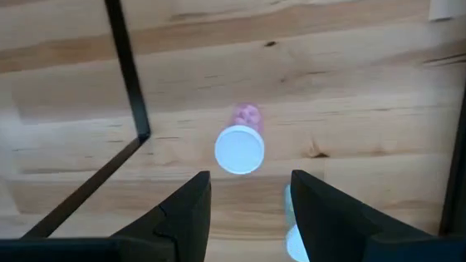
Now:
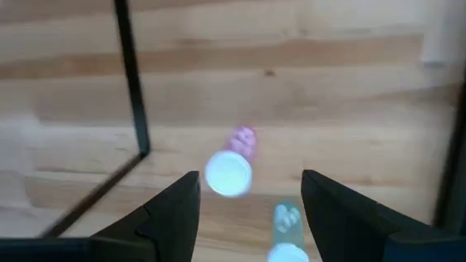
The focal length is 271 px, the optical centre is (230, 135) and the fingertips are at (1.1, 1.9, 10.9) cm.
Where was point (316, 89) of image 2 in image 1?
[322, 56]
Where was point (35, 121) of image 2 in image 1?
[17, 119]
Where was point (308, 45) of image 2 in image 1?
[310, 10]
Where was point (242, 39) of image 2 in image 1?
[239, 9]
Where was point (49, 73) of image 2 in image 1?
[31, 63]
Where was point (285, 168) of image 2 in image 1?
[293, 144]
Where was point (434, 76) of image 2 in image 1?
[443, 32]
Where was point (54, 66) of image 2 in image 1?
[36, 55]
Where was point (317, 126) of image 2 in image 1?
[325, 96]
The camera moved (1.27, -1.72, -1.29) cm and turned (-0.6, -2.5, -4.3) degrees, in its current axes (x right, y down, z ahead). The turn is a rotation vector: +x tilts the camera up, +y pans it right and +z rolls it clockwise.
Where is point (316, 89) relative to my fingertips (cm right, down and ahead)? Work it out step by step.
Same point in image 1: (322, 56)
Lens distortion: small
Corrected for the turn = (322, 56) rotated by (0.6, 2.5, 4.3) degrees = (342, 59)
Parallax in y = 59 - 89 = -30 px
Pixels from centre = 59 - 135 = -76 px
Depth = (focal length × move down - pixels from centre × move ahead) / parallax = (271 × (-1.72) - (-76) × (-1.29)) / (-30) = (-466.12 - 98.04) / (-30) = -564.16 / (-30) = 18.8 cm
Right of the camera = (x - centre x) × depth / focal length = (316 - 230) × 18.8 / 271 = 6.0 cm
Down from the camera = (y - centre y) × depth / focal length = (89 - 135) × 18.8 / 271 = -3.2 cm
From the fingertips = (right, down, depth) - fingertips = (6.0, -3.2, 18.8) - (1.1, 1.9, 10.9) = (4.9, -5.1, 7.9) cm
If I closed now, would that point be between the fingertips? no
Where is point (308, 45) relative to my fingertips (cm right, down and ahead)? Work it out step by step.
Same point in image 1: (310, 10)
Lens distortion: small
Corrected for the turn = (310, 10) rotated by (0.6, 2.5, 4.3) degrees = (333, 12)
Parallax in y = 12 - 45 = -33 px
Pixels from centre = 12 - 135 = -123 px
Depth = (focal length × move down - pixels from centre × move ahead) / parallax = (271 × (-1.72) - (-123) × (-1.29)) / (-33) = (-466.12 - 158.67) / (-33) = -624.79 / (-33) = 18.9 cm
Right of the camera = (x - centre x) × depth / focal length = (308 - 230) × 18.9 / 271 = 5.4 cm
Down from the camera = (y - centre y) × depth / focal length = (45 - 135) × 18.9 / 271 = -6.3 cm
From the fingertips = (right, down, depth) - fingertips = (5.4, -6.3, 18.9) - (1.1, 1.9, 10.9) = (4.3, -8.2, 8.0) cm
If I closed now, would that point be between the fingertips? no
